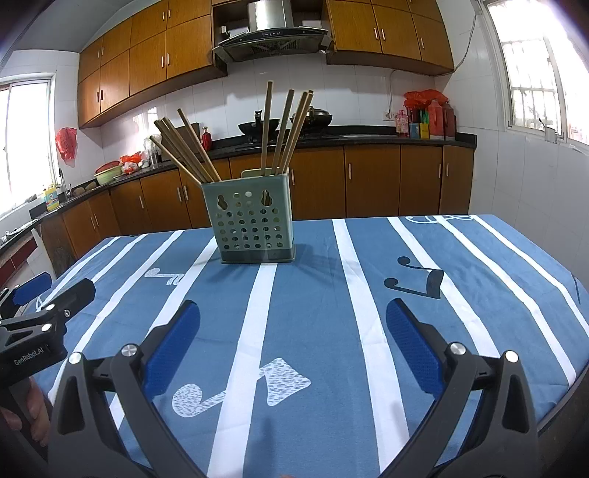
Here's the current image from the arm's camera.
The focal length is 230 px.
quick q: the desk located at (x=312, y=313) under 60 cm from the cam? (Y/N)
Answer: Y
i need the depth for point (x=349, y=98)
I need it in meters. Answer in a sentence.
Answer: Point (x=349, y=98) has a depth from the camera of 1.670 m.
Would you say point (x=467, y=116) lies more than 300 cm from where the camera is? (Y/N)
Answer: N
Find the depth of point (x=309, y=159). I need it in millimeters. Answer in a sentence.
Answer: Point (x=309, y=159) appears at a camera distance of 1392 mm.
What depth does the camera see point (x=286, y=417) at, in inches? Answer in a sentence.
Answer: The depth of point (x=286, y=417) is 5.7 in.
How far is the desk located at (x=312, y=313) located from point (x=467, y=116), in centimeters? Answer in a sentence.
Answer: The Euclidean distance from the desk located at (x=312, y=313) to point (x=467, y=116) measures 208.6 cm.
